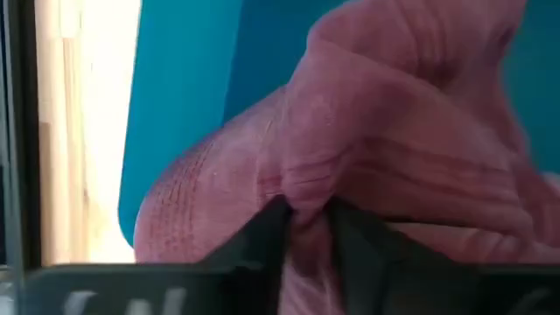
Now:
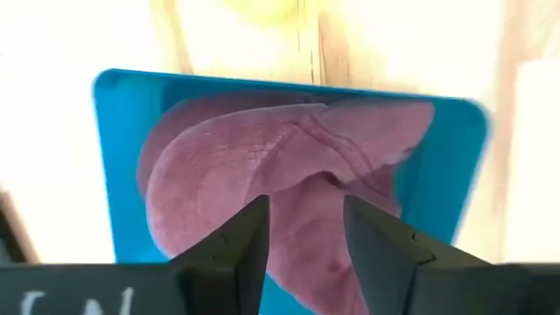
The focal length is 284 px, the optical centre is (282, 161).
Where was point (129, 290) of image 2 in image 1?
on the gripper
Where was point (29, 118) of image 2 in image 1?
[107, 34]
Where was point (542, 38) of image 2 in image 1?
out of view
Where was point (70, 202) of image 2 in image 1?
[114, 148]
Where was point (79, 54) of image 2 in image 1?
out of view
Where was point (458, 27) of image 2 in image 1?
out of view
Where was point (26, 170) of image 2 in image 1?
[83, 97]
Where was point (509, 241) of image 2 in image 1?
out of view
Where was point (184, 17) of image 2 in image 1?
out of view
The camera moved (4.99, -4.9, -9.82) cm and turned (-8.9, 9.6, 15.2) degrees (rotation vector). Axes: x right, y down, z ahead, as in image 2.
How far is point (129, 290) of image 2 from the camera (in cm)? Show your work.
In image 1: it moves with the camera, so can't triangulate
Estimated depth ≈ 3.5 cm
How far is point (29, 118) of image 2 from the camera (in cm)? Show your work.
In image 1: (107, 34)
Lens distortion: small
Without the rotation = (107, 34) rotated by (8.9, -9.6, -15.2) degrees = (-28, 24)
Disparity in y = 24 - 118 = -94 px
Pixels from centre = 24 - 161 = -137 px
Depth = (focal length × move down - pixels from centre × move ahead) / disparity = (284 × (-4.9) - (-137) × (-9.82)) / (-94) = (-1391.6 - 1345.34) / (-94) = -2736.94 / (-94) = 29.1 cm
